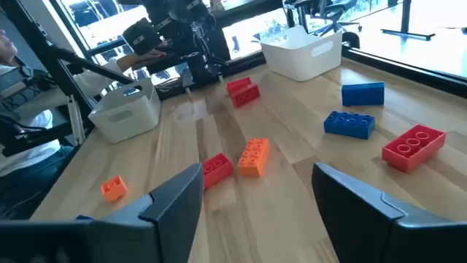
In this image, the blue block at (x=344, y=123) sits on the gripper's right.
The orange block at (x=255, y=154) lies ahead of the gripper tips, along the gripper axis, by 221 mm.
The along-axis distance from the fingertips to the blue block at (x=344, y=123) works out to 233 mm.
